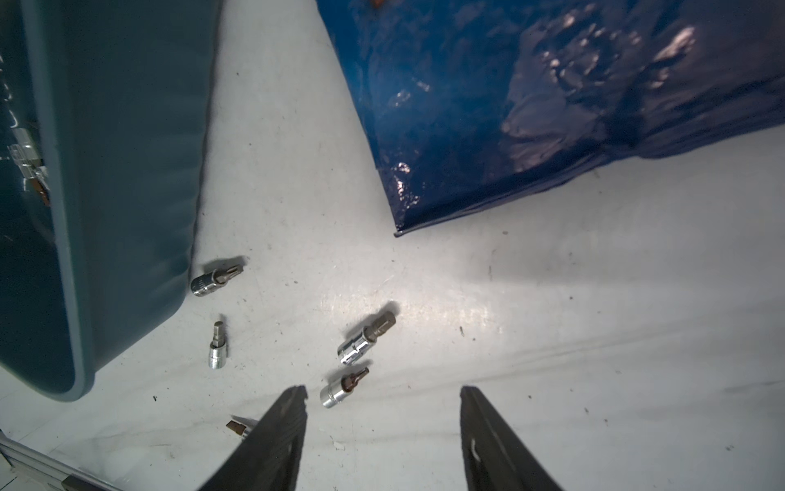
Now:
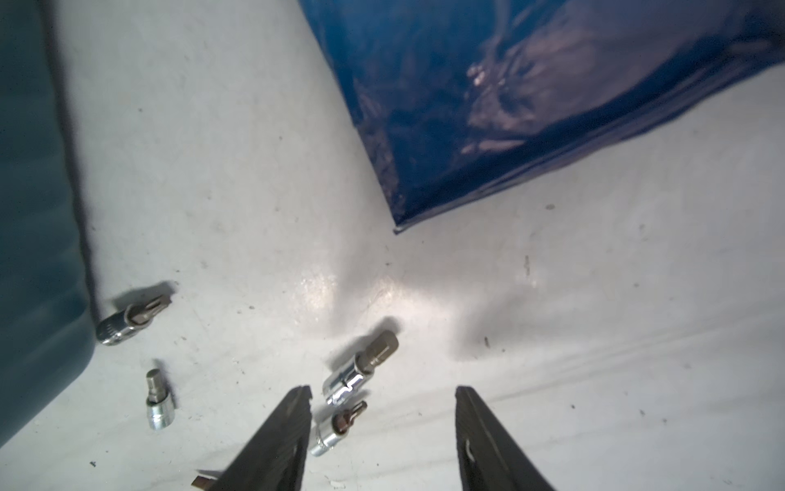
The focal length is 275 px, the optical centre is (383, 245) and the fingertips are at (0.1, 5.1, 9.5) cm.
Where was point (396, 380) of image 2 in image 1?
[393, 354]
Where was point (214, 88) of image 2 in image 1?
[296, 136]
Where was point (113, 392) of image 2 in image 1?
[184, 337]
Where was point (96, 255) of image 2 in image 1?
[200, 232]
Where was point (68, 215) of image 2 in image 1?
[193, 204]
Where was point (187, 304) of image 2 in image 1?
[252, 274]
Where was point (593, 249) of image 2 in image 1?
[537, 267]
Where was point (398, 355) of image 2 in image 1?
[395, 332]
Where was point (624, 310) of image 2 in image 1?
[563, 317]
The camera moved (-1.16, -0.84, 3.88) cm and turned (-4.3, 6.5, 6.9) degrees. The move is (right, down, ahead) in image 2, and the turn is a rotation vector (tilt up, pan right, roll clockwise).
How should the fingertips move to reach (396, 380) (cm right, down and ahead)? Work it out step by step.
Match in image 1: (393, 354)
Lens distortion: small
Corrected for the turn = (393, 354) rotated by (4.3, -6.5, -6.9) degrees = (373, 331)
Parallax in y = 331 - 380 = -49 px
Pixels from centre = 331 - 245 = 86 px
Depth = (focal length * move down - pixels from centre * move ahead) / parallax = (275 * (-0.84) - 86 * 3.88) / (-49) = (-231 - 333.68) / (-49) = -564.68 / (-49) = 11.5 cm
Right of the camera ≈ 0.6 cm
Down from the camera ≈ 5.3 cm
From the fingertips = (right, down, depth) - fingertips = (0.6, 5.3, 11.5) - (0.1, 5.1, 9.5) = (0.5, 0.2, 2.0) cm
Between the fingers? no
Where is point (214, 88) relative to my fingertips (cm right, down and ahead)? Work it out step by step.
Match in image 1: (296, 136)
Lens distortion: small
Corrected for the turn = (296, 136) rotated by (4.3, -6.5, -6.9) degrees = (242, 120)
Parallax in y = 120 - 88 = 32 px
Pixels from centre = 120 - 245 = -125 px
Depth = (focal length * move down - pixels from centre * move ahead) / parallax = (275 * (-0.84) - (-125) * 3.88) / 32 = (-231 - (-485)) / 32 = 254 / 32 = 7.9 cm
Right of the camera ≈ -4.9 cm
Down from the camera ≈ -4.2 cm
From the fingertips = (right, down, depth) - fingertips = (-4.9, -4.2, 7.9) - (0.1, 5.1, 9.5) = (-5.0, -9.3, -1.6) cm
Between the fingers? no
